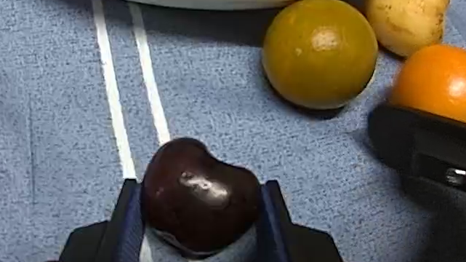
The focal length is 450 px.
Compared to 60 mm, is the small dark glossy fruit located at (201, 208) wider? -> No.
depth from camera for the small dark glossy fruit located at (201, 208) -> It's about 107 mm away.
